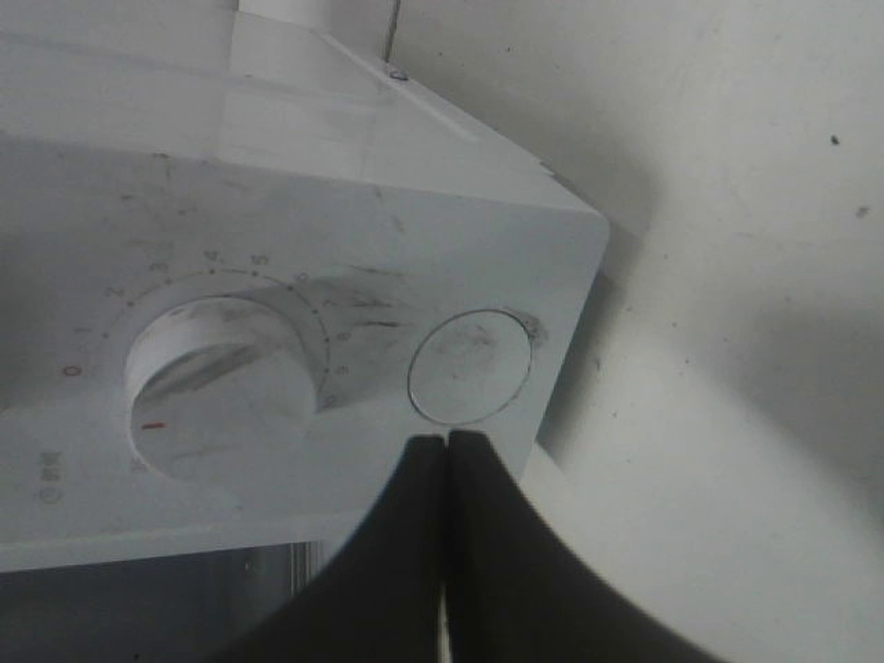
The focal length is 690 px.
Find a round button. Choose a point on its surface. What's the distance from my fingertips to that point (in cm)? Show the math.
Where the fingertips would meet: at (442, 483), depth ≈ 12.0 cm
Round button: at (471, 366), depth ≈ 18.1 cm
Forward = object depth − fingertip depth = 18.1 − 12.0 = 6.1 cm
Right of the fingertips ≈ 0.8 cm
Down from the fingertips ≈ -1.5 cm
Total distance = √(forward² + right² + down²) = √(6.1² + 0.8² + (-1.5)²) = 6.3 cm
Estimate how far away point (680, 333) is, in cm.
17.9
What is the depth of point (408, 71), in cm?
35.6
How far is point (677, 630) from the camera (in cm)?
17.5
